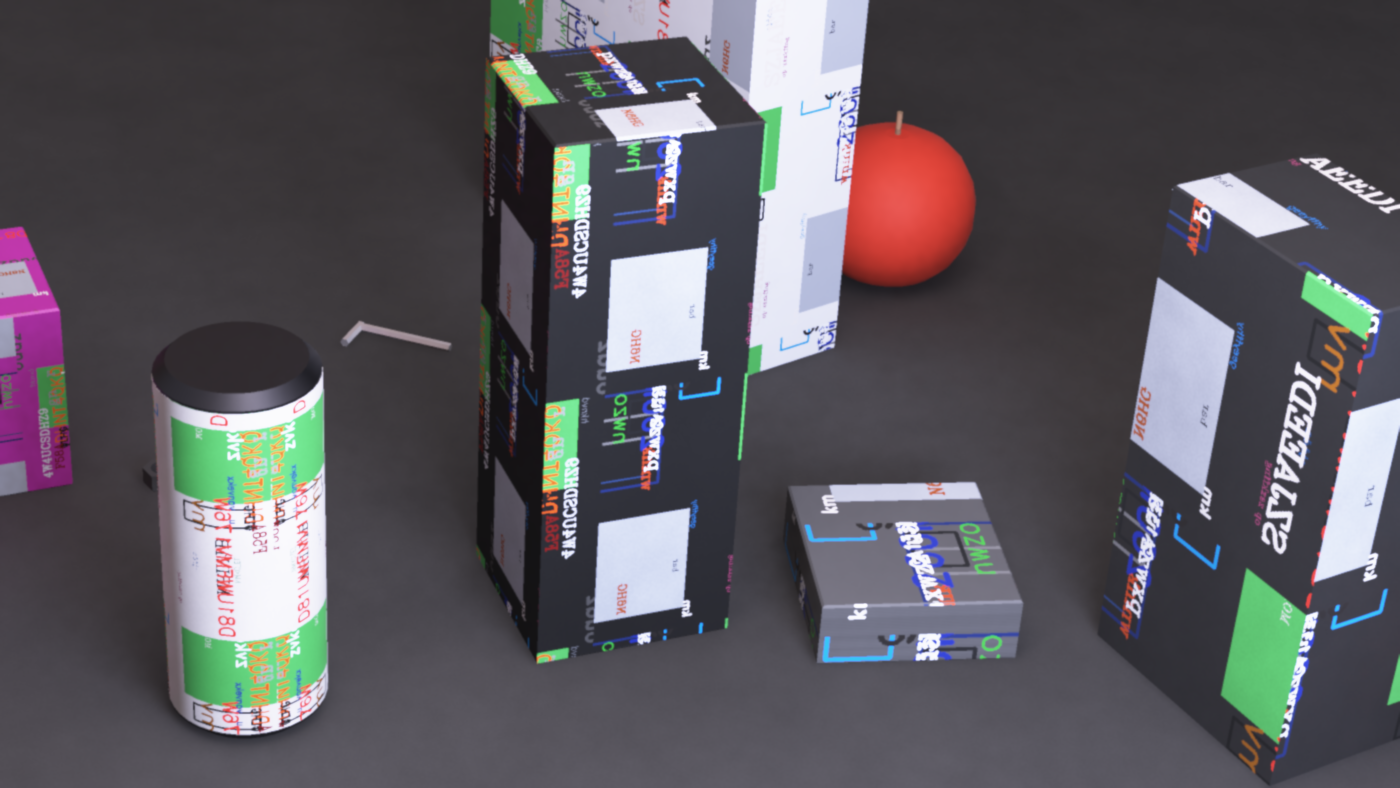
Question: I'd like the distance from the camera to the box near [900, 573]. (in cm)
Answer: Roughly 94.0 cm.

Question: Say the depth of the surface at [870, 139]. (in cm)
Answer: About 114.8 cm.

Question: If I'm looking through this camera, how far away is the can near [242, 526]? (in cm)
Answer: About 83.1 cm.

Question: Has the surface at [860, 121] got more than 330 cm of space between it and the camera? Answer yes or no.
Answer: No

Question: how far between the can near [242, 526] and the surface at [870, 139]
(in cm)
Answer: Best guess: 41.4 cm.

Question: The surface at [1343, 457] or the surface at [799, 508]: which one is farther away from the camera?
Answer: The surface at [799, 508], by depth.

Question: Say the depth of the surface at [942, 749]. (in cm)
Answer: That's 89.6 cm.

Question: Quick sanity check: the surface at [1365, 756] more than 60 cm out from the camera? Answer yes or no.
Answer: Yes

